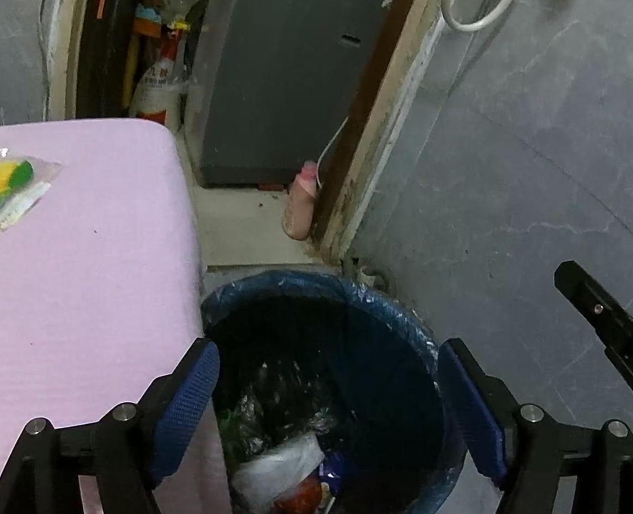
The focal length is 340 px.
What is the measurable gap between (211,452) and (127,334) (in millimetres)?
60

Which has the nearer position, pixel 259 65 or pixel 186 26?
pixel 259 65

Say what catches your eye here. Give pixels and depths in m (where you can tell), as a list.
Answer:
- grey appliance (289, 65): 0.893 m
- red-and-blue wrapper (317, 488): 0.366 m
- white plastic packet (277, 470)
- pink-covered table (48, 301): 0.118 m
- trash bin (412, 323): 0.339 m
- pink bottle (299, 203): 0.969 m

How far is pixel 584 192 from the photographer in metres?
0.424

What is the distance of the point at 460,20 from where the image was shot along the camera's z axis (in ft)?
1.846

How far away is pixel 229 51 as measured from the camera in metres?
0.796

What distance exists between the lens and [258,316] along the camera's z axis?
337mm

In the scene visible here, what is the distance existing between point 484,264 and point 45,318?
2.302ft

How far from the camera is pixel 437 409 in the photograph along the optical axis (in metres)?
0.287

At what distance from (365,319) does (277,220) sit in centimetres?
76.5

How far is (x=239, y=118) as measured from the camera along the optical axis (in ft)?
3.131

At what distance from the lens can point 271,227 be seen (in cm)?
104.2

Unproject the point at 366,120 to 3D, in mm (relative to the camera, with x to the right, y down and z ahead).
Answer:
(118, -327, 759)

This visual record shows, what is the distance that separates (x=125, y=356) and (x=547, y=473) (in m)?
0.142

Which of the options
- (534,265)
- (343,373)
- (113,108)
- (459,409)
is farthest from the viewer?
(113,108)

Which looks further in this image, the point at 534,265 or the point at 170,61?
the point at 170,61

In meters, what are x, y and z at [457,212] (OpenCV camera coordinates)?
(0.313, -0.099, 0.700)

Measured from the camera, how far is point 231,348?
1.113 feet
